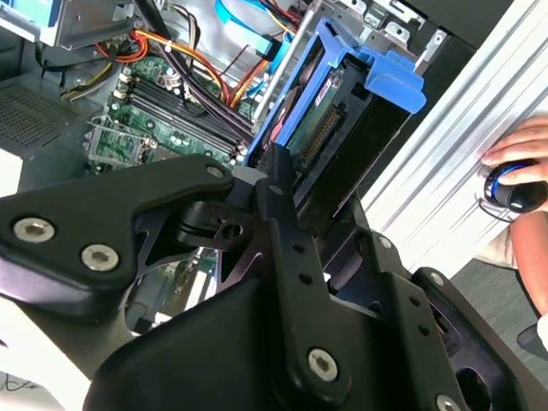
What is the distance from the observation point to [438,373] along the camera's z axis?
0.074m

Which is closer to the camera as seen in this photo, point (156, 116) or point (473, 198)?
point (156, 116)

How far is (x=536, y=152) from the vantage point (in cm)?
40.1

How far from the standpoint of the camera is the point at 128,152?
46.0cm

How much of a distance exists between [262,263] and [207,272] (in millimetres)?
468

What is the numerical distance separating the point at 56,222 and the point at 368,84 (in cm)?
9.0

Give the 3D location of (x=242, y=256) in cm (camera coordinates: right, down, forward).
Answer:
(-0.9, 1.4, 10.3)

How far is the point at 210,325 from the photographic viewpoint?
6.8 cm

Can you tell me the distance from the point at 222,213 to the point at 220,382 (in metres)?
0.058

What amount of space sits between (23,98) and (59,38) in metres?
0.155

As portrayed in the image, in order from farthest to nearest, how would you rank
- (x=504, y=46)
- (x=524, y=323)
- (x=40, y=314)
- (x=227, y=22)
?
(x=524, y=323) > (x=504, y=46) > (x=227, y=22) > (x=40, y=314)

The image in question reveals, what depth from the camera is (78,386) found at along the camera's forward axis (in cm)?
6.2

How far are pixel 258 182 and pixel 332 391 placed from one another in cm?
6.9

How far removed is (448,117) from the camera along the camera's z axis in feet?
1.413

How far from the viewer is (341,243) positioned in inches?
5.26

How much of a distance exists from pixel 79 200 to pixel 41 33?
9.82 inches

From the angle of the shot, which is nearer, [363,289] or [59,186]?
[59,186]

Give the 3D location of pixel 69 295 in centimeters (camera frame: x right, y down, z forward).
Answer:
(-3.4, 1.5, 6.3)

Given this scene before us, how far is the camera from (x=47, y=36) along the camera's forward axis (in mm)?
261

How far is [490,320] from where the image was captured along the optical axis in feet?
5.689

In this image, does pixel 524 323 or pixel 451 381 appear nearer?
pixel 451 381

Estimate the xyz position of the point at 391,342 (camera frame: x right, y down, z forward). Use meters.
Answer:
(0.026, 0.030, 0.083)

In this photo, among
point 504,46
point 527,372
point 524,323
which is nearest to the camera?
point 527,372
